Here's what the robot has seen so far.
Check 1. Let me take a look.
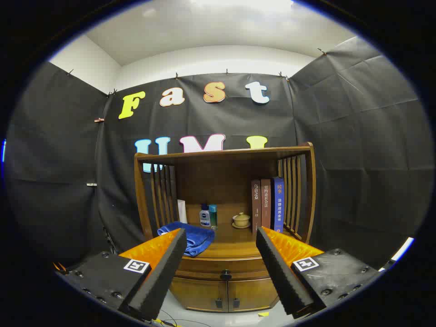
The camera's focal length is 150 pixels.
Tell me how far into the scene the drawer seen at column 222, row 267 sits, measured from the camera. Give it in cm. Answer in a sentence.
The depth is 35.4 centimetres.
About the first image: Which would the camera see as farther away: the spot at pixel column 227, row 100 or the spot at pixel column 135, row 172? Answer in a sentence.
The spot at pixel column 227, row 100, it's more distant.
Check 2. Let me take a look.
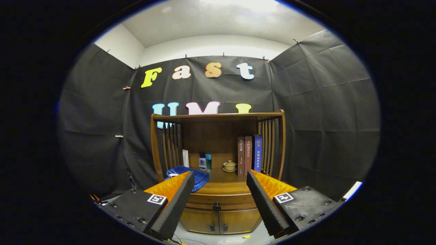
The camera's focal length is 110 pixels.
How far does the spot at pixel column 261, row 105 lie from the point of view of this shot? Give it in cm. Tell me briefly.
Somewhere near 102.4 centimetres.
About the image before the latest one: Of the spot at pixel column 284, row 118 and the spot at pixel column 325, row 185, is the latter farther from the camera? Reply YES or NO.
NO
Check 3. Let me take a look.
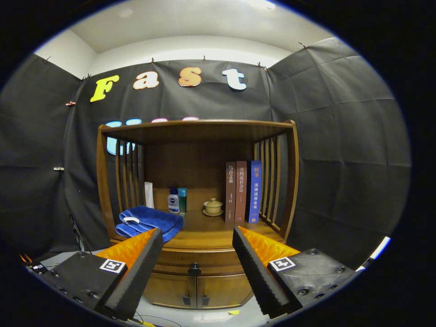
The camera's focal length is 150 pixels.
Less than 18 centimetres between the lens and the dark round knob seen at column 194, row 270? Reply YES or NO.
NO
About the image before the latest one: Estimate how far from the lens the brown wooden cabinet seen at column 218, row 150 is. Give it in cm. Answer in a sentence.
It's roughly 73.7 centimetres from the lens.
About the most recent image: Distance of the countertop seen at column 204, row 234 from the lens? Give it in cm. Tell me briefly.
Looks like 42.6 centimetres.
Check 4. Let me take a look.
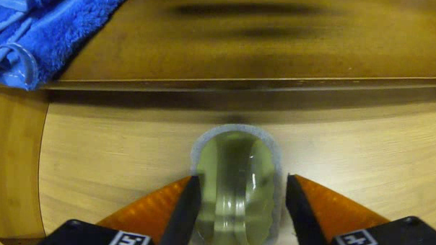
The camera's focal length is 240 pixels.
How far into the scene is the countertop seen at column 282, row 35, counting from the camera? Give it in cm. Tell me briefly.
9.3 centimetres.
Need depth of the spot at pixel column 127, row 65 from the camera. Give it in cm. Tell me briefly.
About 9.8 centimetres from the camera.
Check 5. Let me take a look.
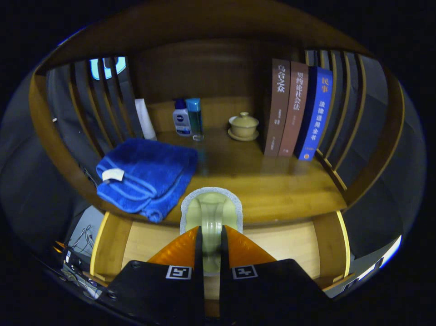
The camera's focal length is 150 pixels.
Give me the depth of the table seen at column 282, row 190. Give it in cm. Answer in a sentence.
The camera is 26.2 centimetres from the table seen at column 282, row 190.
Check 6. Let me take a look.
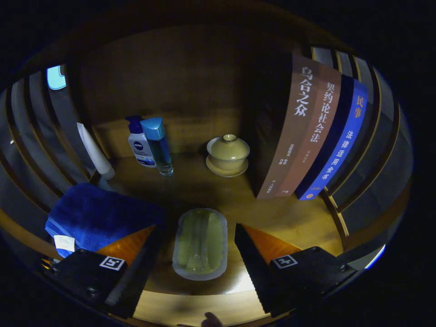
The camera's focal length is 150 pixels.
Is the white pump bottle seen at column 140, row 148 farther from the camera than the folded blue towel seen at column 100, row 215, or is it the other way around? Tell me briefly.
Probably the white pump bottle.
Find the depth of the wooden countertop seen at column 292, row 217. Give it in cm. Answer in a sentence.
Its depth is about 22.4 centimetres.
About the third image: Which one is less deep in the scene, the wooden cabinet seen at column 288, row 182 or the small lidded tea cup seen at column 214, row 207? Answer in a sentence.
The wooden cabinet is closer.
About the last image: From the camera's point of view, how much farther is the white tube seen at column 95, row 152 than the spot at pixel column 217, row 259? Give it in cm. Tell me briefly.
Roughly 7.7 centimetres.
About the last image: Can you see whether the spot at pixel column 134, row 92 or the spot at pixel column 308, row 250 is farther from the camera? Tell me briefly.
the spot at pixel column 134, row 92
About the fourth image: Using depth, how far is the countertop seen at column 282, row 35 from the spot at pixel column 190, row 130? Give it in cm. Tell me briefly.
Around 14.3 centimetres.
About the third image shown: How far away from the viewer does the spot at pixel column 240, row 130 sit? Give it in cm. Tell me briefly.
42.8 centimetres from the camera.
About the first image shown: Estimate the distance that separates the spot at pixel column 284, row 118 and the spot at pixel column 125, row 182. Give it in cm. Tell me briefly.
Straight line: 141.4 centimetres.
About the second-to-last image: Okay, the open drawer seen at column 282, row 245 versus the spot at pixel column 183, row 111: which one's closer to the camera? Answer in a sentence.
The open drawer seen at column 282, row 245 is closest.
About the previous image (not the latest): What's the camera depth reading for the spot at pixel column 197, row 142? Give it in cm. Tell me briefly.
Looks like 42.0 centimetres.
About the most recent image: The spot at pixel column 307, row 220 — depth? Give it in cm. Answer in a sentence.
Its depth is about 21.6 centimetres.
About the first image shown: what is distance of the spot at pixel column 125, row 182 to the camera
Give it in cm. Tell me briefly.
107.3 centimetres from the camera.
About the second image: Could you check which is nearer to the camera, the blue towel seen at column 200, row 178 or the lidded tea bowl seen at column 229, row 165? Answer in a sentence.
The closer one is the blue towel.
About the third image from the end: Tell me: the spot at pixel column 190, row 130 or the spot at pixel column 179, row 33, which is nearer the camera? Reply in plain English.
The spot at pixel column 179, row 33, by the look of it.
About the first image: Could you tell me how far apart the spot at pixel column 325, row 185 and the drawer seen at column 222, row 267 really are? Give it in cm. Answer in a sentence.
I get 87.7 centimetres.
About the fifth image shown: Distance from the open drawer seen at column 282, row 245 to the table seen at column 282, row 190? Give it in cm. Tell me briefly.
Around 16.2 centimetres, point to point.
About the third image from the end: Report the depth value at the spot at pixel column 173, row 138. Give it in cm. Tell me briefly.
Around 21.5 centimetres.
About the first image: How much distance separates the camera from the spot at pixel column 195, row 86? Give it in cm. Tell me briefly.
Around 110.1 centimetres.
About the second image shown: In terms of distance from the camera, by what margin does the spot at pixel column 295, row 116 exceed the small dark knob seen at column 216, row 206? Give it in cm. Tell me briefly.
Around 49.1 centimetres, I think.
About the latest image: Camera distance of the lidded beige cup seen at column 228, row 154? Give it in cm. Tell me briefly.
About 26.1 centimetres from the camera.
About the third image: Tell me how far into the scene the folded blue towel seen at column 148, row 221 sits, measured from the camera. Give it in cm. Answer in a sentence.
It's roughly 37.8 centimetres from the lens.
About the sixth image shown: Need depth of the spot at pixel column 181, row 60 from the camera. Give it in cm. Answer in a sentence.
I'd say 20.4 centimetres.
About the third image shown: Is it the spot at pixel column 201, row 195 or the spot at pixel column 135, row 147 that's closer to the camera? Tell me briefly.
The spot at pixel column 135, row 147, it seems.
